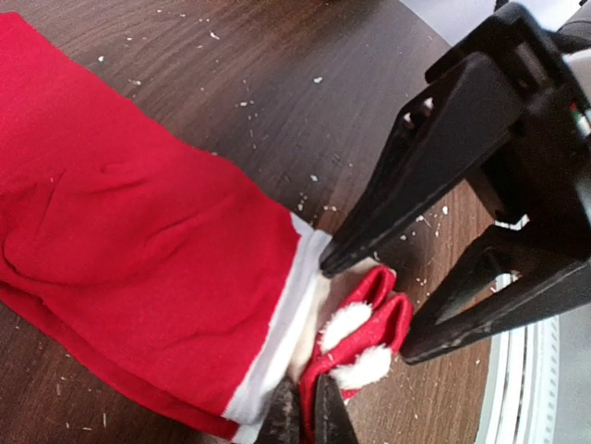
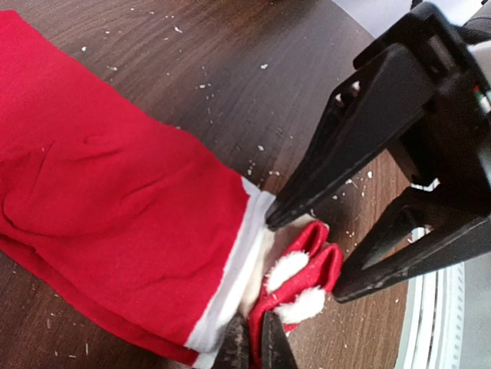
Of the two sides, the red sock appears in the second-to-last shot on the left.
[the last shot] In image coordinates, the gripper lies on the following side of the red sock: right.
